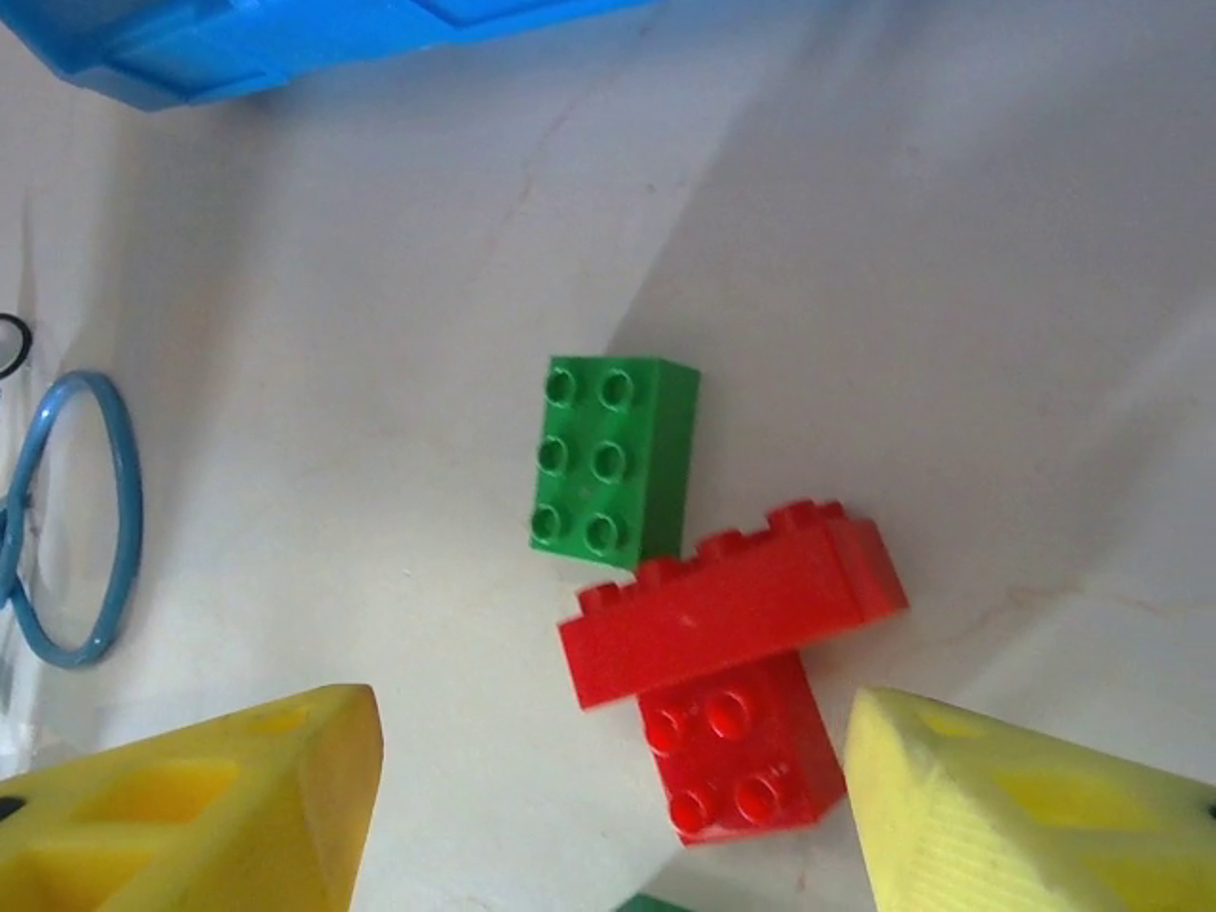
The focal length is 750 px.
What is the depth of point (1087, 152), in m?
0.135
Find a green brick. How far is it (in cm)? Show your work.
Position in the image: (614, 451)
Edge pixels: (602, 563), (624, 359)
Size in the image = sqrt((624 - 602)^2 + (563 - 359)^2) = 205 px
Real size ≈ 4.6 cm
Distance = focal length * real size / size in the image = 750 * 4.6 / 205 = 16.8 cm
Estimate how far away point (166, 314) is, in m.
0.344
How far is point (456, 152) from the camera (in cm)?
23.5
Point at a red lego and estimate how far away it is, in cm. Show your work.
Position in the image: (774, 589)
Edge pixels: (704, 541), (746, 662)
Size in the image = sqrt((746 - 704)^2 + (662 - 541)^2) = 128 px
Real size ≈ 2.3 cm
Distance = focal length * real size / size in the image = 750 * 2.3 / 128 = 13.5 cm
